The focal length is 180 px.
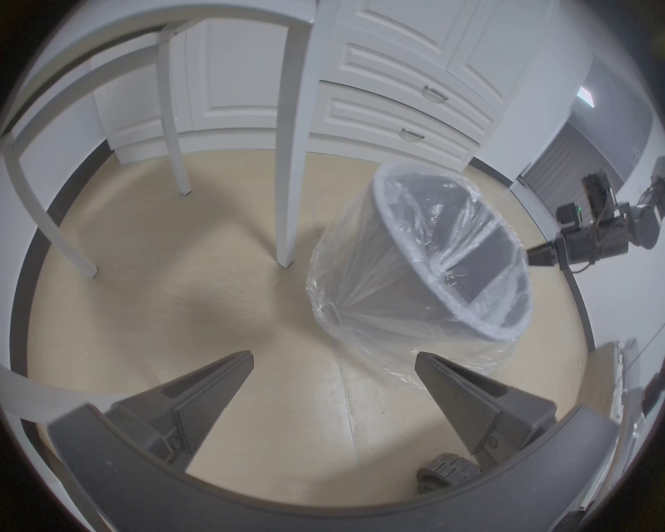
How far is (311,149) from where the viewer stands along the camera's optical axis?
61.2 cm

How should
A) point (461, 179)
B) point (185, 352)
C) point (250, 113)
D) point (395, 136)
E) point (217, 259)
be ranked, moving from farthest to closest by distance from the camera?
point (395, 136) → point (250, 113) → point (217, 259) → point (185, 352) → point (461, 179)

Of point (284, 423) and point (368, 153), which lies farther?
point (368, 153)

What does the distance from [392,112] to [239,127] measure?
531 millimetres

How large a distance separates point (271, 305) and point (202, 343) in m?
0.14

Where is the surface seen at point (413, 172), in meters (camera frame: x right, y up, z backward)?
(0.100, 0.116, -0.194)

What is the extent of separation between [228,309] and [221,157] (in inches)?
21.31

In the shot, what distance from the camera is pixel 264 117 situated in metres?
0.46

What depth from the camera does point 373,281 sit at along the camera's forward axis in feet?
0.46

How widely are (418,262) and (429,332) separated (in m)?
0.06

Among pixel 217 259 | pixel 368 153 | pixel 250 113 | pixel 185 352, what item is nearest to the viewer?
pixel 185 352

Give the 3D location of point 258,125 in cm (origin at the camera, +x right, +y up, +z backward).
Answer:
(-24.8, 47.4, -48.0)

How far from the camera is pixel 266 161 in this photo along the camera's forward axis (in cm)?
53.2

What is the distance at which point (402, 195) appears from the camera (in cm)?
18.7

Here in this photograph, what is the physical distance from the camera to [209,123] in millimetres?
420

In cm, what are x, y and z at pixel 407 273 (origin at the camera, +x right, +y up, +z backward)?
(5.0, -0.5, -11.2)

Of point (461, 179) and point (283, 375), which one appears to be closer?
point (461, 179)

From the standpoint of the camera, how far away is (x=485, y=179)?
46.46 inches

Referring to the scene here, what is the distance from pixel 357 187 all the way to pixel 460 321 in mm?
548

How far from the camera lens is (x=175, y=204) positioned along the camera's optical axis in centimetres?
36.8

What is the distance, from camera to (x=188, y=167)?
1.465ft

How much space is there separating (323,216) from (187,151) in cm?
60.1

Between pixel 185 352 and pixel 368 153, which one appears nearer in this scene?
pixel 185 352
